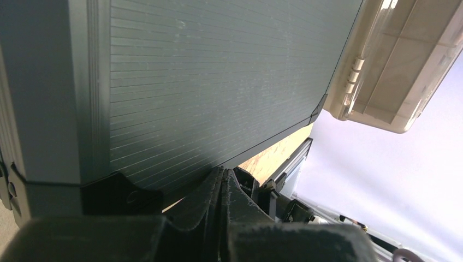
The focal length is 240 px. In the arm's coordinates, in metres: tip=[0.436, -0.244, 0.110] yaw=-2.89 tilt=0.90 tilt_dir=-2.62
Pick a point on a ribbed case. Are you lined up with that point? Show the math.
Ribbed case: pixel (207, 82)
Spot straight below the gripper: (218, 168)
Gap right in the image: about -0.007 m
Gap up in the image: about 0.063 m
Image right, in the arm's axes = (cos(yaw), sin(yaw)) = (cos(-2.89), sin(-2.89)) = (-0.969, -0.249)
Image up, in the arm's axes = (-sin(yaw), cos(yaw)) = (0.249, -0.969)
Move = gap right * image right + gap up * image up = -0.007 * (-0.969, -0.249) + 0.063 * (0.249, -0.969) = (0.022, -0.059) m
New position = tip + move = (0.436, -0.244) + (0.022, -0.059) = (0.458, -0.303) m
Length of the move = sqrt(0.022^2 + (-0.059)^2) = 0.063 m
Lined up (within 0.02 m)? 0.063 >= 0.02, so no
